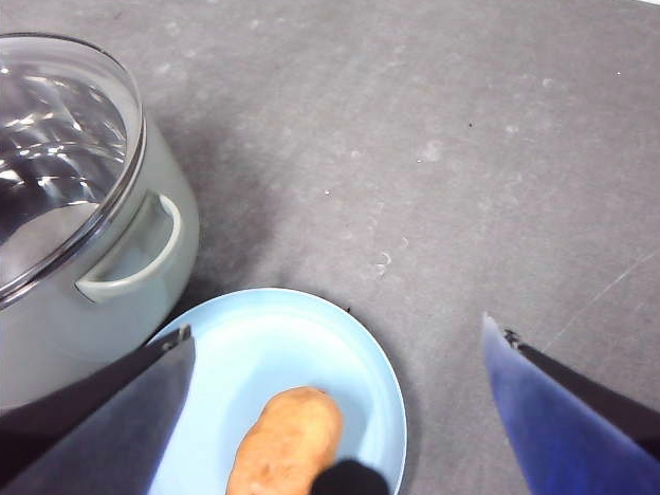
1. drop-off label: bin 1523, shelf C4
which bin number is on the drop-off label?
bin 1523
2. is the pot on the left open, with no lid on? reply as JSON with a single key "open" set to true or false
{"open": true}
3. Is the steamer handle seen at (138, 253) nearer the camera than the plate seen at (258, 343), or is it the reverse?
steamer handle
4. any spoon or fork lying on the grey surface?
No, there's no spoon or fork on the grey surface.
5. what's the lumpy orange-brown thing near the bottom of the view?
a potato
